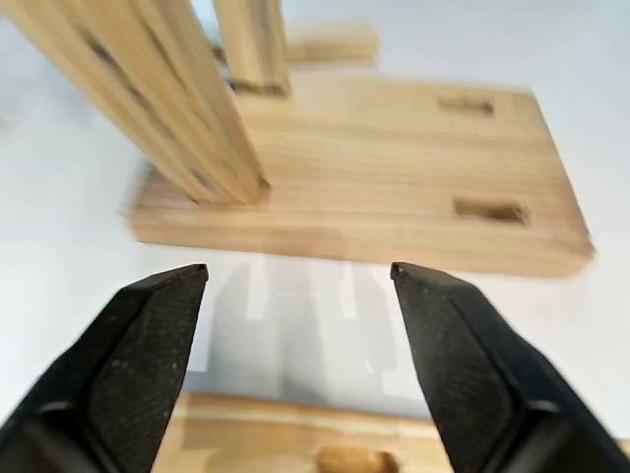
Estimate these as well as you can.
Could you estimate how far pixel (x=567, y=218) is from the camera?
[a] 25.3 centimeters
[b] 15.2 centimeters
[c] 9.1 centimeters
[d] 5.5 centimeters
b

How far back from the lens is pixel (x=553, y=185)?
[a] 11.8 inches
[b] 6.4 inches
b

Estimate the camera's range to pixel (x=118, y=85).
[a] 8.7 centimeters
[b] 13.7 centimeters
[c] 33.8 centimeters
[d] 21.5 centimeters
a

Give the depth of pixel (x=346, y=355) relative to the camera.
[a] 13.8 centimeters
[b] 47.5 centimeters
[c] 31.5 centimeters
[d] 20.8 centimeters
a

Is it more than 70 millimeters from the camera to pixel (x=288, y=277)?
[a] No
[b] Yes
b

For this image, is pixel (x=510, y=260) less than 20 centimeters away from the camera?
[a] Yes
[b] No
a

